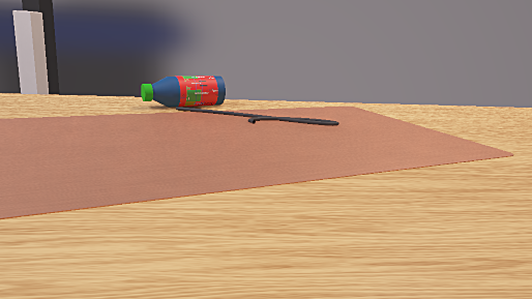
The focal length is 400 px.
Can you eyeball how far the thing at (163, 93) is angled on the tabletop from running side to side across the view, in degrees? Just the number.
29
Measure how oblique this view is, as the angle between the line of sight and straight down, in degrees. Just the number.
74
